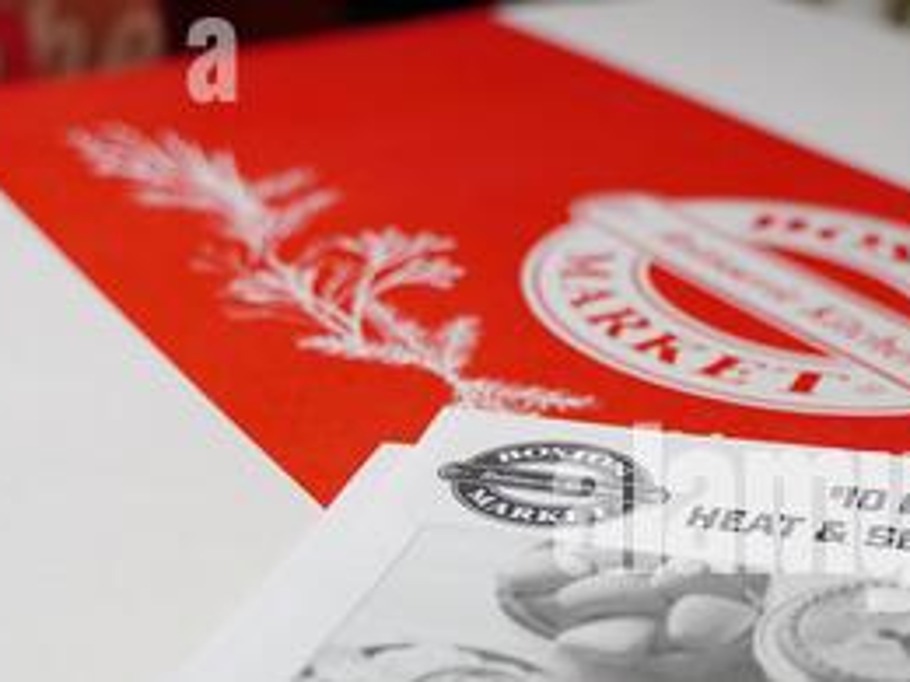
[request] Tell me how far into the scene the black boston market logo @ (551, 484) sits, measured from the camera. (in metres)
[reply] 0.394 metres
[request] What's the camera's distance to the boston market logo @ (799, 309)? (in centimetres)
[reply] 46.1 centimetres
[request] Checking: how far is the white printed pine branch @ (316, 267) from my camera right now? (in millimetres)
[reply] 466 millimetres
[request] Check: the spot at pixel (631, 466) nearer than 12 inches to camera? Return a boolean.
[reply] false
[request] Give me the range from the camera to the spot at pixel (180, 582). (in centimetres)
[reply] 37.6 centimetres
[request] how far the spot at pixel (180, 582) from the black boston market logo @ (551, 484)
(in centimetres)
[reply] 5.2 centimetres
